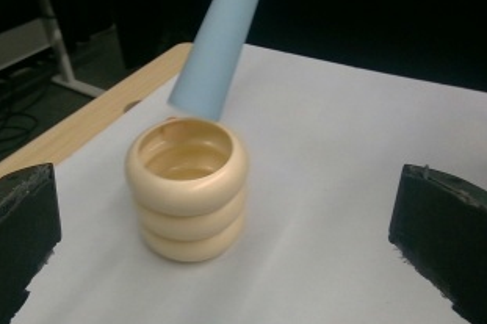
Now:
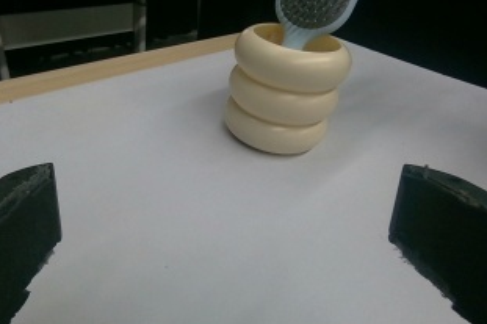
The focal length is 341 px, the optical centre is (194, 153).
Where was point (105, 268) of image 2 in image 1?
out of view
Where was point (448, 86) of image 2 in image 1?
[363, 82]
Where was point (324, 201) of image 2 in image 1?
[261, 307]
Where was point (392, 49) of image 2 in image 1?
[305, 41]
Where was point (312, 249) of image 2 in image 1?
out of view
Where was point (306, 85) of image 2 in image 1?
[210, 206]
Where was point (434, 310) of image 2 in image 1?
out of view
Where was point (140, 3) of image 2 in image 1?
[48, 17]
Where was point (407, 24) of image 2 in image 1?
[313, 15]
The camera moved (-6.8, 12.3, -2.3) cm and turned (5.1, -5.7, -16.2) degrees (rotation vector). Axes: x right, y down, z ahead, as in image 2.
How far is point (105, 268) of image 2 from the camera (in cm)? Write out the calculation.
Same point in image 1: out of view, so can't triangulate
Depth by eye ≈ 21.0 cm
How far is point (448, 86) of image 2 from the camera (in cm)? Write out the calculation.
Same point in image 1: (363, 82)
Lens distortion: small
Corrected for the turn = (363, 82) rotated by (-5.1, 5.7, 16.2) degrees = (415, 167)
Shift in y = 167 − 86 = 81 px
Pixels from centre = 167 − 153 = 14 px
Depth = (focal length × move down − pixels from centre × move ahead) ÷ shift = (341 × 12.3 − 14 × (-2.3)) ÷ 81 = (4194.3 − (-32.2)) ÷ 81 = 4226.5 ÷ 81 = 52.2 cm
